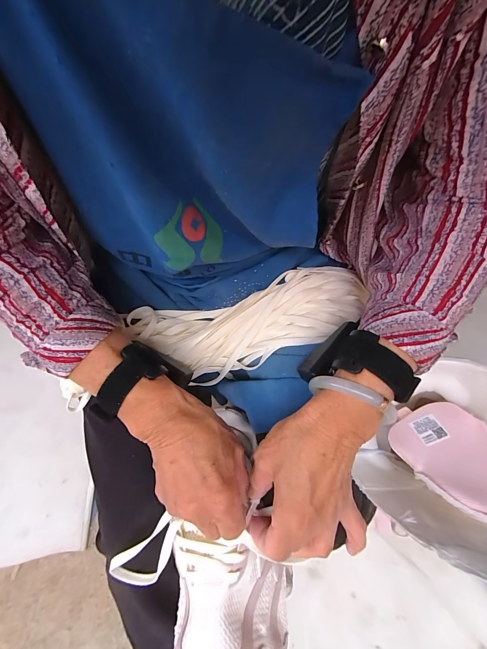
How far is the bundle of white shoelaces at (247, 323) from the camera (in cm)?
32.7
